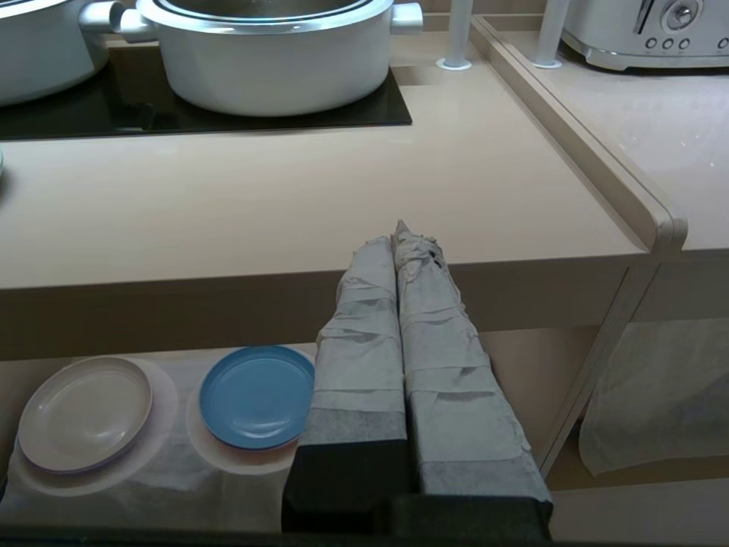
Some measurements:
Give the depth of the spot at (534, 237) relative to the camera. Measure in millimetres. Tell me briefly.
=> It's 441 mm away.
The spot at (678, 393) vs the spot at (244, 301): how much deeper into the scene is the first (millimetres)? Tell me briefly.
=> Depth difference is 356 mm.
How much farther off is the spot at (47, 368) than the spot at (263, 198) (millimetres)? Tell me briefly.
=> Roughly 317 mm.
